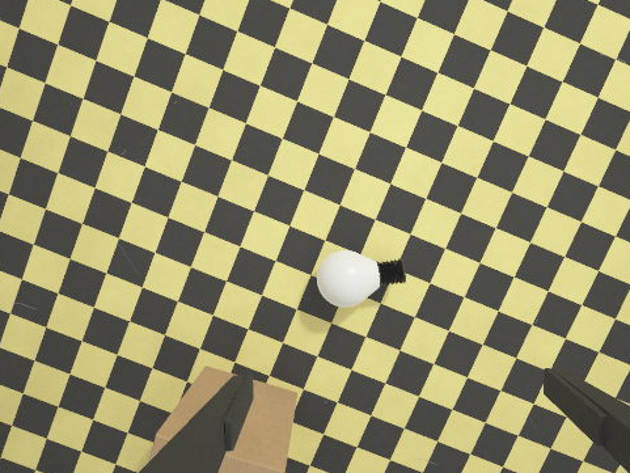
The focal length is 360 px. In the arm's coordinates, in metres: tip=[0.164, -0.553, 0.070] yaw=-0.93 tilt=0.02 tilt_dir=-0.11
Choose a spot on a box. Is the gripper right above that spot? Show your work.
Box: pixel (242, 467)
Spot straight below the gripper: (366, 296)
Offset right in the picture ≈ -0.071 m
Offset up in the picture ≈ -0.075 m
Picture right, in the arm's axes = (cos(yaw), sin(yaw)) = (cos(-0.93), sin(-0.93)) = (0.598, -0.802)
Picture up, in the arm's axes = (-sin(yaw), cos(yaw)) = (0.802, 0.598)
Move = offset right × picture right + offset up × picture up = -0.071 × (0.598, -0.802) + (-0.075) × (0.802, 0.598) = (-0.103, 0.012) m
New position = tip + move = (0.164, -0.553) + (-0.103, 0.012) = (0.061, -0.541) m
Length of the move = √((-0.103)² + 0.012²) = 0.104 m
Lined up (within 0.02 m)? 0.104 ≥ 0.02, so no
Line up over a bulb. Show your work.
Bulb: pixel (355, 277)
Spot straight below the gripper: (366, 296)
Offset right in the picture ≈ -0.008 m
Offset up in the picture ≈ 0.015 m
Picture right, in the arm's axes = (cos(yaw), sin(yaw)) = (cos(-0.93), sin(-0.93)) = (0.598, -0.802)
Picture up, in the arm's axes = (-sin(yaw), cos(yaw)) = (0.802, 0.598)
Move = offset right × picture right + offset up × picture up = -0.008 × (0.598, -0.802) + 0.015 × (0.802, 0.598) = (0.007, 0.015) m
New position = tip + move = (0.164, -0.553) + (0.007, 0.015) = (0.171, -0.538) m
Length of the move = √(0.007² + 0.015²) = 0.017 m
Already lined up (within 0.02 m)? 0.017 < 0.02, so yes
